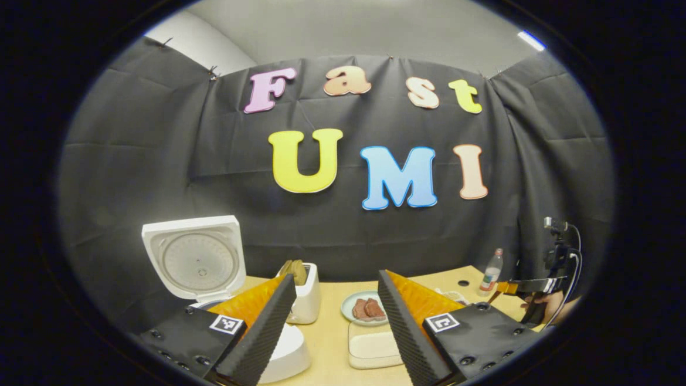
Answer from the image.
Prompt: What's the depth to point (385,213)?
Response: Around 84.2 cm.

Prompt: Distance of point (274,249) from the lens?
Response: Around 85.5 cm.

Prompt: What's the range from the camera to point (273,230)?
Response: Around 85.0 cm.

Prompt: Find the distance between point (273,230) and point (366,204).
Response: Around 47.0 cm.

